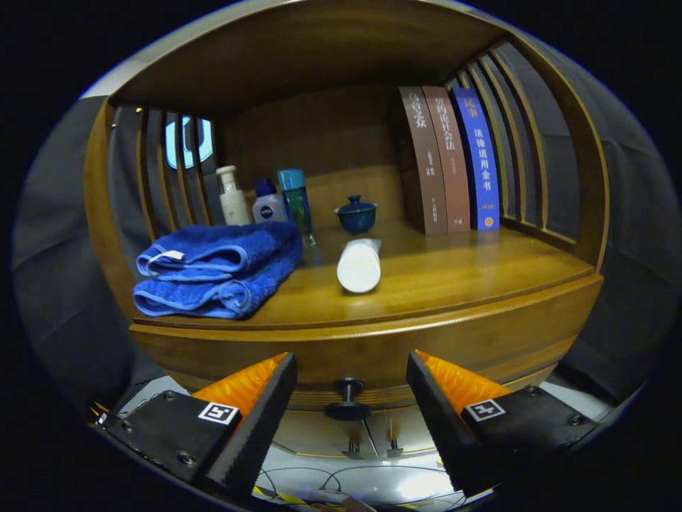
- farther from camera: the surface at x=440, y=183 or the surface at x=478, y=291?
- the surface at x=440, y=183
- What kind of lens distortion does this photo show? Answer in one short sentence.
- The photo has strong fisheye distortion, with straight edges bowing outward and dark corners.
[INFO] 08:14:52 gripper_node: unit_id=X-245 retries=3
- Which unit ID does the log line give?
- X-245
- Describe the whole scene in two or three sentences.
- A wooden shelf unit with slatted sides holds folded blue towels and several bottles on the left, a small lidded pot and a white cylindrical item near the middle, and three thick books on the right. Below the shelf is a wooden drawer front with a dark knob. Two gripper fingers with orange parts and square black-and-white markers reach in from the bottom of the view.
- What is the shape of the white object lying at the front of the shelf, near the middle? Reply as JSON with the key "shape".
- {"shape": "cylinder"}
- Give me the range from the camera to the spot at x=460, y=270. Measure in mm.
- 196mm
